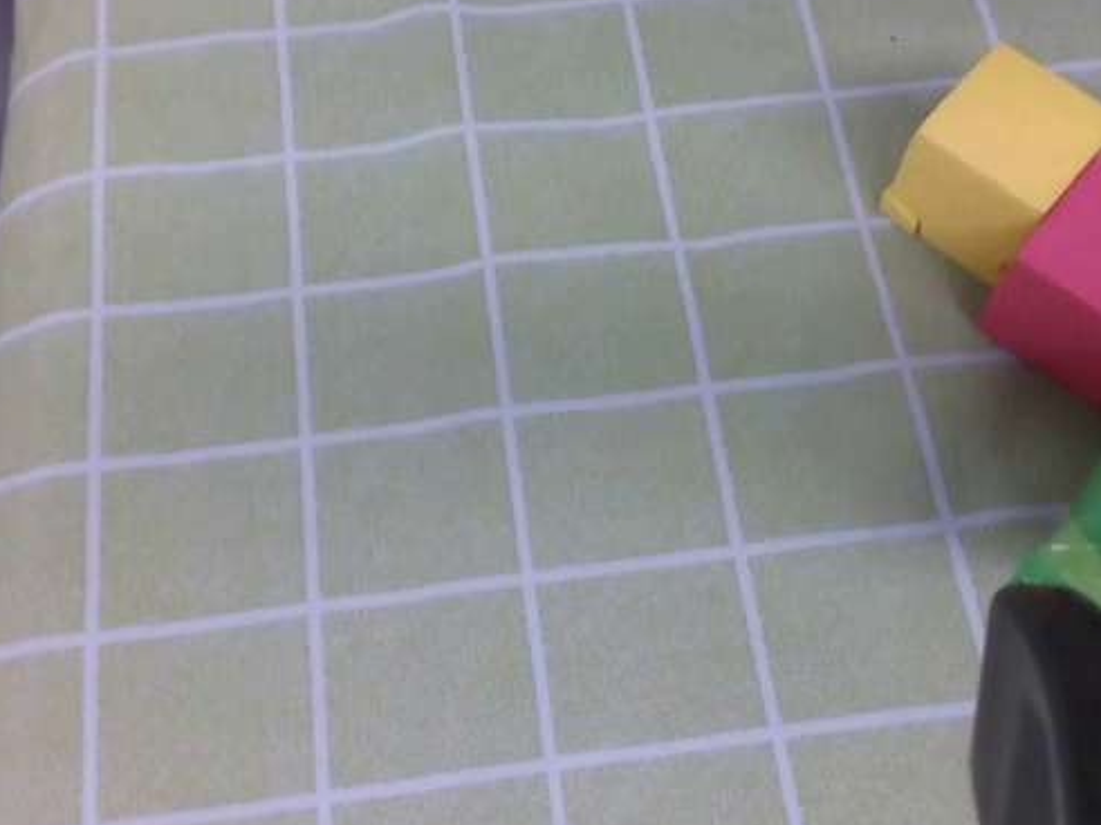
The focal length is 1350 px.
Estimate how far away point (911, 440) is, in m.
0.330
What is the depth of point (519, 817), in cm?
29.2
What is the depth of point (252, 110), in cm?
37.4
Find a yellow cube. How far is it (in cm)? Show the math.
Pixel: (1007, 142)
Endpoints: (928, 240), (1062, 78)
Size in pixels = sqrt((1062 - 928)^2 + (240 - 78)^2) = 210 px
Physical size ≈ 5.0 cm
Depth = focal length * physical size / size in pixels = 1350 * 5.0 / 210 = 32.1 cm
